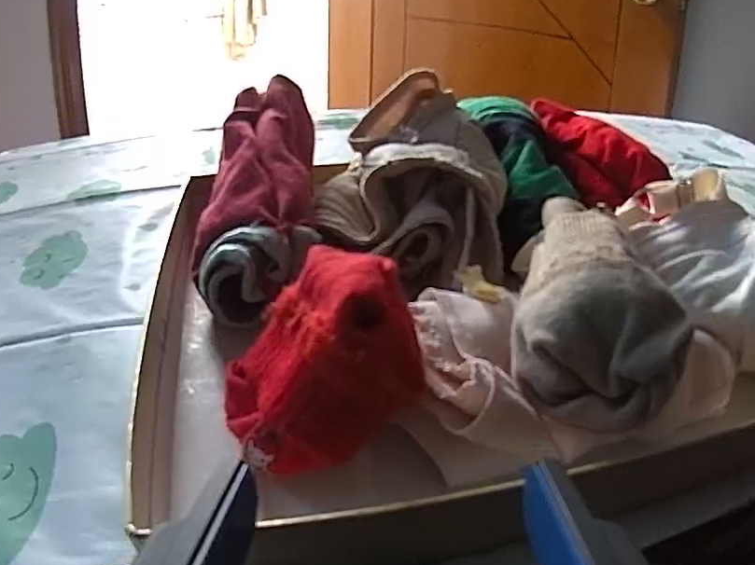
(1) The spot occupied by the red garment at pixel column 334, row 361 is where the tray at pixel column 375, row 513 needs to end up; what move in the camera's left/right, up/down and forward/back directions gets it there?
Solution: 1.1cm to the left, 3.3cm up, 2.4cm forward.
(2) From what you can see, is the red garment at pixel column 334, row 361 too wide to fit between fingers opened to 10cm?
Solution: No.
